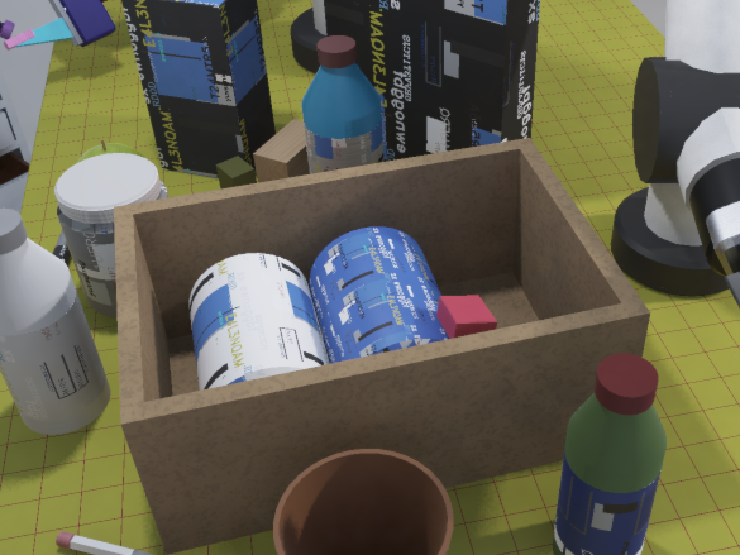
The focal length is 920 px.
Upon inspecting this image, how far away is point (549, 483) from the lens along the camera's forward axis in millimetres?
586

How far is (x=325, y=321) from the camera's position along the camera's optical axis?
62.4cm

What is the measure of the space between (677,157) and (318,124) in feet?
0.913

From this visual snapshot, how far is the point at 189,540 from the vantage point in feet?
1.839

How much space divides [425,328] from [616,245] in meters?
0.237

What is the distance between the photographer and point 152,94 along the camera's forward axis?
833mm

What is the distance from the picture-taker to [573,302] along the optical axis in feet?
2.018

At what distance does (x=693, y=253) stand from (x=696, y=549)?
245mm

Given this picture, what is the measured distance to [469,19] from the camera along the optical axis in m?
0.711

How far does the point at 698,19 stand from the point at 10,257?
0.465 meters

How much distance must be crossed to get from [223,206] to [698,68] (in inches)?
13.21

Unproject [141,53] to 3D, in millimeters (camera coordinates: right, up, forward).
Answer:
(-197, 193, 809)

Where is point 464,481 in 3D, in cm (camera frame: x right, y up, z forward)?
(6.1, -13.0, 58.8)

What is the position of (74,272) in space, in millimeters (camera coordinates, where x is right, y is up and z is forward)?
(-244, 4, 777)

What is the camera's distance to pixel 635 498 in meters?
0.474

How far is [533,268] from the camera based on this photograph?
0.688 meters

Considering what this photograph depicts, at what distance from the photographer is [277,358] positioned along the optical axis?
0.563 m
